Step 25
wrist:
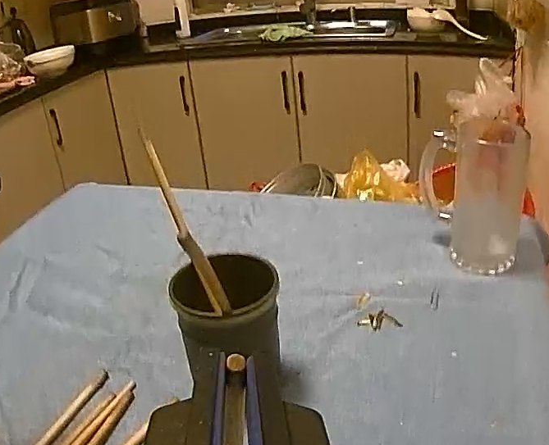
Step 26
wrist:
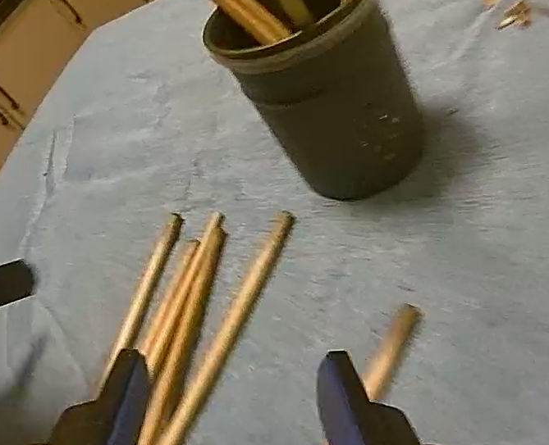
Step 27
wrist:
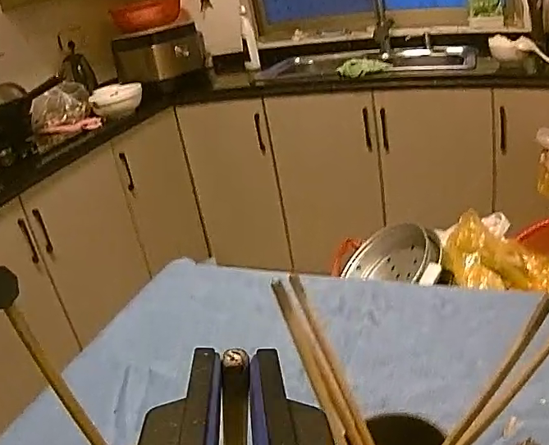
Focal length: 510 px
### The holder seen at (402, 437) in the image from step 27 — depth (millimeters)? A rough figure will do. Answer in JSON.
{"result_mm": 335}

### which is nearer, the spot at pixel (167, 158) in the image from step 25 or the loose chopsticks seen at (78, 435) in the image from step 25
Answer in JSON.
{"result": "loose chopsticks seen at (78, 435) in the image from step 25"}

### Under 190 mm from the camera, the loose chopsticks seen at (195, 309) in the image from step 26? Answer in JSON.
{"result": false}

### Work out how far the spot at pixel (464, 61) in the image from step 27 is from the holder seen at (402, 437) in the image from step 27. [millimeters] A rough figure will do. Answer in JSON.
{"result_mm": 1446}

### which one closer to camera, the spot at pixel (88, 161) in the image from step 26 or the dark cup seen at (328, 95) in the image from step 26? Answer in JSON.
{"result": "dark cup seen at (328, 95) in the image from step 26"}

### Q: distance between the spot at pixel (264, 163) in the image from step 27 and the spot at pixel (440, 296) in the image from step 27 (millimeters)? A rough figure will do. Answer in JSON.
{"result_mm": 1204}

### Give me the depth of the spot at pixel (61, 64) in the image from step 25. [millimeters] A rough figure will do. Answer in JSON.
{"result_mm": 1548}

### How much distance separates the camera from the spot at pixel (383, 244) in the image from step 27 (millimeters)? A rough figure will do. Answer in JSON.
{"result_mm": 1043}

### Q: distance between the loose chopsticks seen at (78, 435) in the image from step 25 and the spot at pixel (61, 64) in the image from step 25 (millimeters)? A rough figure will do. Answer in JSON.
{"result_mm": 1501}

